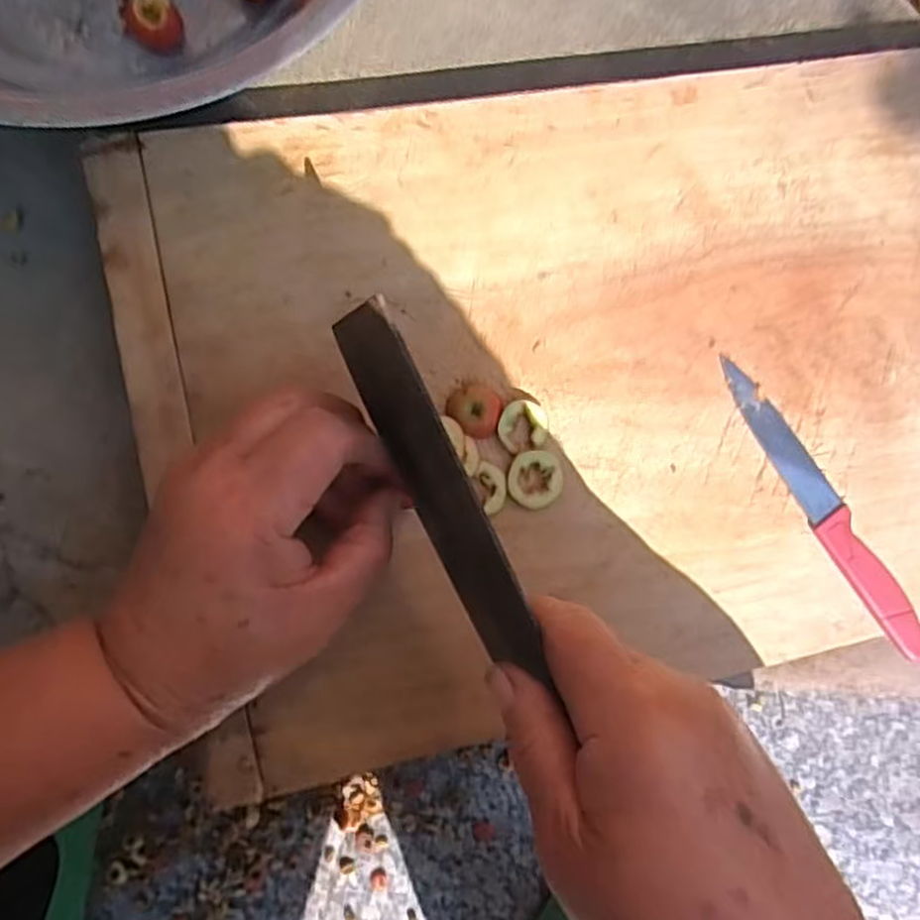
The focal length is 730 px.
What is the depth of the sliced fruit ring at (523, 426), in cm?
32.4
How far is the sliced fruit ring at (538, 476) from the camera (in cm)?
32.6
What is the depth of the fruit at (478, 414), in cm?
32.1
